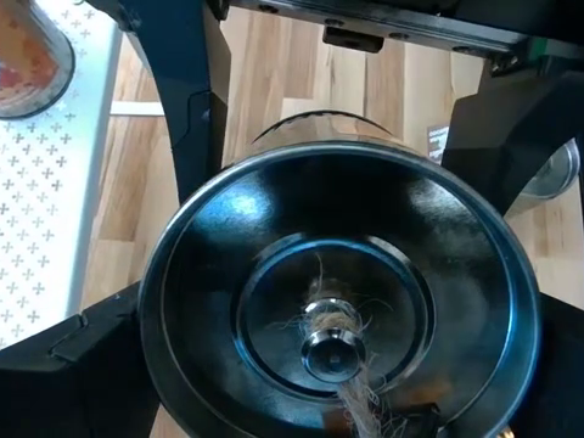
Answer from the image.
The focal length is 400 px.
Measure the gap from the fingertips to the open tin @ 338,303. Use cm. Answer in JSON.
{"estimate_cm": 3.9}
